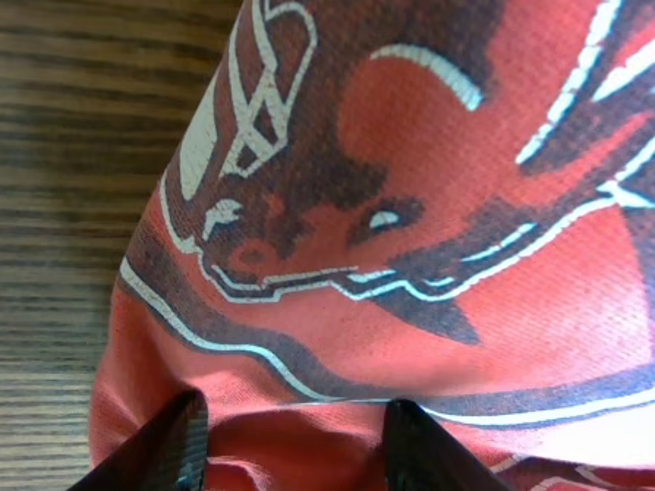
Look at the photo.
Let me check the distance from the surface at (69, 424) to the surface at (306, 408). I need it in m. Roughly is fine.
0.05 m
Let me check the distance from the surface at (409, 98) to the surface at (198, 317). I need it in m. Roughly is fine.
0.05 m
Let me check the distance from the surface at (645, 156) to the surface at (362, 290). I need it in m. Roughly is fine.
0.04 m
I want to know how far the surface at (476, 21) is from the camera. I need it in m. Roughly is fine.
0.06 m
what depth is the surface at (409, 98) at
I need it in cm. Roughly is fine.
6 cm
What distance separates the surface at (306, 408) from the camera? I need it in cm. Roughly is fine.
9 cm
